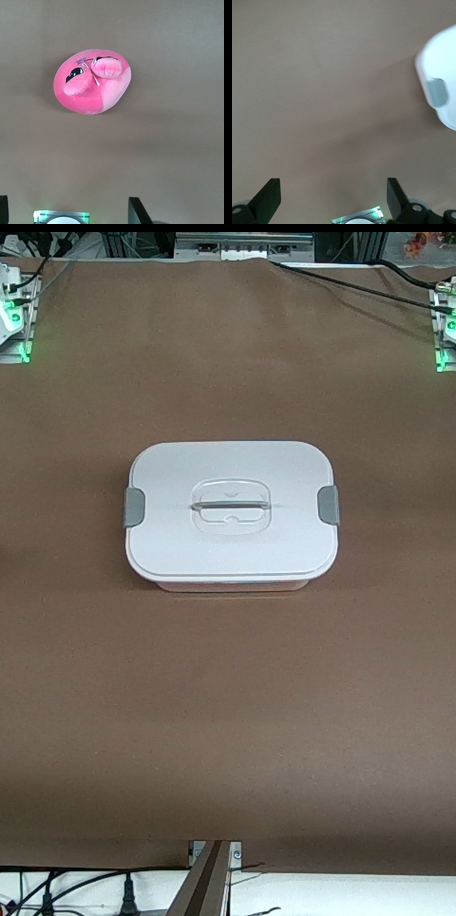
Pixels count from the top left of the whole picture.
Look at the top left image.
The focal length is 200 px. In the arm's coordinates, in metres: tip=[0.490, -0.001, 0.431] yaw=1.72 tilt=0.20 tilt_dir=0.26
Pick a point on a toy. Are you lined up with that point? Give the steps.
Toy: pixel (90, 81)
Spot straight below the gripper: (74, 109)
Gap right in the picture ≈ 0.031 m
Gap up in the picture ≈ 0.072 m
Picture right, in the arm's axes = (cos(yaw), sin(yaw)) = (cos(1.72), sin(1.72)) = (-0.149, 0.989)
Picture up, in the arm's axes = (-sin(yaw), cos(yaw)) = (-0.989, -0.149)
Move = gap right × picture right + gap up × picture up = 0.031 × (-0.149, 0.989) + 0.072 × (-0.989, -0.149) = (-0.076, 0.020) m
New position = tip + move = (0.490, -0.001) + (-0.076, 0.020) = (0.414, 0.019) m
Distance to move = √((-0.076)² + 0.020²) = 0.079 m
Lined up (within 0.02 m)? 0.079 ≥ 0.02, so no
